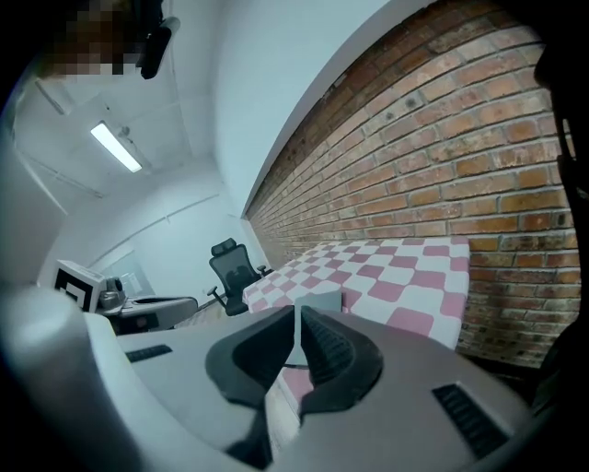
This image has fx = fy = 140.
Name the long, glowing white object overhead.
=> A ceiling light.
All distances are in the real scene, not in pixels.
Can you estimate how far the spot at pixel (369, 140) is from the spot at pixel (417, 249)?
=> 42.7 centimeters
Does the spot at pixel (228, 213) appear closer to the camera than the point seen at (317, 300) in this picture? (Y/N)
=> N
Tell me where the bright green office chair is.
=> The office chair is black, not green, and it stands behind the table on its left side.
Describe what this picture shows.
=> A wide-angle view past a gripper with black fingertips shows a room with a table under a pink and white checked cloth, a brick wall, an office chair and a lit ceiling light.
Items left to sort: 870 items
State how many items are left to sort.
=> There are 870 items left to sort.
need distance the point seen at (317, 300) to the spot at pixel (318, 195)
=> 61.1 centimeters
